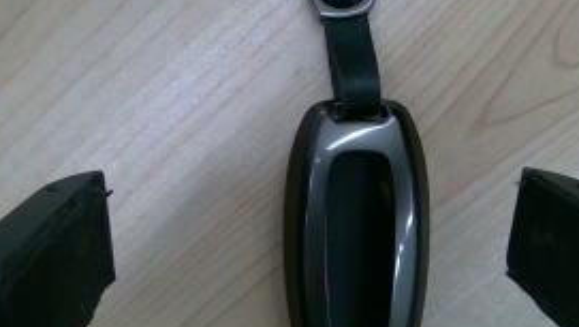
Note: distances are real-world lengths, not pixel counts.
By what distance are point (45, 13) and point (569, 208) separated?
0.480ft

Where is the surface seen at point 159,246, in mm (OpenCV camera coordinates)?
(-42, 27, 147)

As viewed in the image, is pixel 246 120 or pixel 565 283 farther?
pixel 246 120

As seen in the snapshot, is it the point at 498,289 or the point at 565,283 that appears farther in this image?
the point at 498,289

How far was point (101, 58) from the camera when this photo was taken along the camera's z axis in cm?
14.1

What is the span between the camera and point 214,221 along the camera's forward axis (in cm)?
14.6

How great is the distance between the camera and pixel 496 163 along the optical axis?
5.72 inches

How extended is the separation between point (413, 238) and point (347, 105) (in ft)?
0.132

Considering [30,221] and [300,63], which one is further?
[300,63]

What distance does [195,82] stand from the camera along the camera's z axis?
0.142 m

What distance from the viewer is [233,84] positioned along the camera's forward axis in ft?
0.467

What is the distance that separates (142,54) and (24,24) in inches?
1.51

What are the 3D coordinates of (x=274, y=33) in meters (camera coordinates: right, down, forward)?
(-0.005, -0.040, 0.141)

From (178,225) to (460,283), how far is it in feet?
0.298

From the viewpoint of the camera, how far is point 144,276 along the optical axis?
0.484 feet

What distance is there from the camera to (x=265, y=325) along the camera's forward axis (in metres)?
0.150

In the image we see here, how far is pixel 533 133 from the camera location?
0.475 ft
